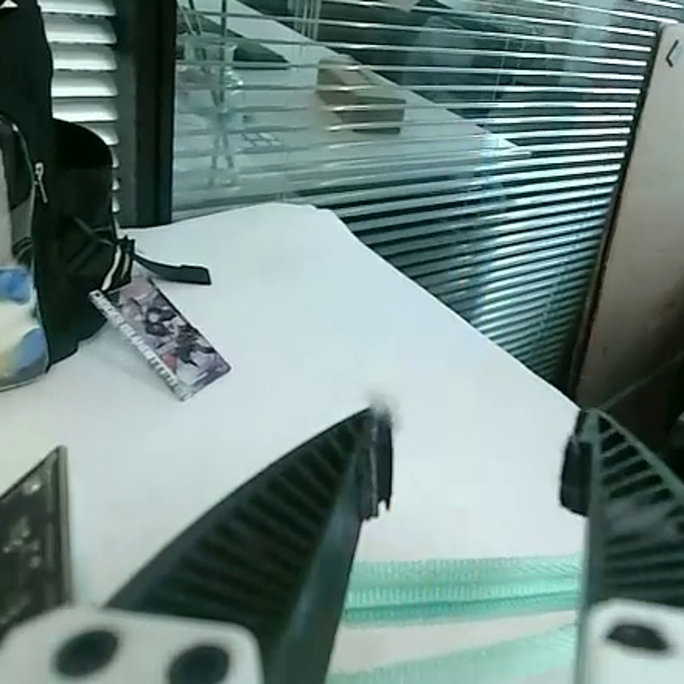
How long is the card at 159,341 from one end to the other in cm? Return JSON. -> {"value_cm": 9}
Distance of the dark bag at 16,171 from the lens in cm? Return JSON. -> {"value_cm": 40}
Work out how far the card at 159,341 is from the camera's viewpoint. Measure in cm. Return JSON. -> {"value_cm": 49}
